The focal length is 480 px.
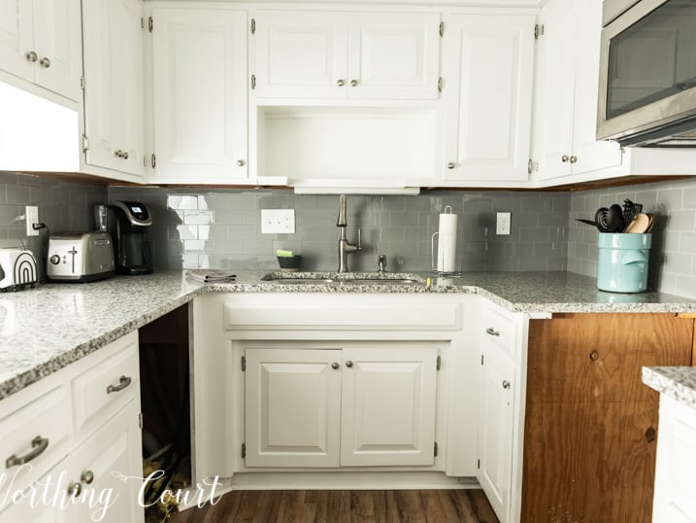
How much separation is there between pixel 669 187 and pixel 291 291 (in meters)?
1.53

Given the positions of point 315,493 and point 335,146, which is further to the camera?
point 335,146

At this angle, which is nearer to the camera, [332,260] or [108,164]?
[108,164]

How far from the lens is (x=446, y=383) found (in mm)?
2047

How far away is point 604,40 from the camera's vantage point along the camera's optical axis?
4.76 feet

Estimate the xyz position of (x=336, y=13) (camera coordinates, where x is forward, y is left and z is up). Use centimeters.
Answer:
(221, 5, 115)

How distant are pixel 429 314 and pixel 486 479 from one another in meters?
0.70

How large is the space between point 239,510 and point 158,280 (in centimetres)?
103

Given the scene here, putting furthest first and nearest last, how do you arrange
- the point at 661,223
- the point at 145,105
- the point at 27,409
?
the point at 145,105 → the point at 661,223 → the point at 27,409

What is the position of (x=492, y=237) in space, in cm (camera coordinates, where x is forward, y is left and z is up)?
(260, -79, 13)

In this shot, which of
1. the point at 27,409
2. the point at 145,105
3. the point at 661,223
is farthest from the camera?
the point at 145,105

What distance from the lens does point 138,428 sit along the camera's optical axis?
4.64 ft

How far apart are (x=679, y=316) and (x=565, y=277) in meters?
0.75

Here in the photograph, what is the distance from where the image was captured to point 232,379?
6.64 ft

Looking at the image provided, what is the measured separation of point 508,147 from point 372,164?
69 centimetres

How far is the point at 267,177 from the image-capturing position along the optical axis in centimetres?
225

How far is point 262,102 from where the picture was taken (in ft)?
7.37

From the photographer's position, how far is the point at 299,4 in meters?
2.21

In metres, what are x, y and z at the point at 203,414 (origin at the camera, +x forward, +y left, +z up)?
(2.01, 0.61, -0.64)

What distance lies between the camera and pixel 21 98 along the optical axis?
1536mm

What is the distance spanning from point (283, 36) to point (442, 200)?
1.14 metres

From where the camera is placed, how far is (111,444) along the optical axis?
1.24 m

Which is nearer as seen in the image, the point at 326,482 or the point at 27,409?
the point at 27,409
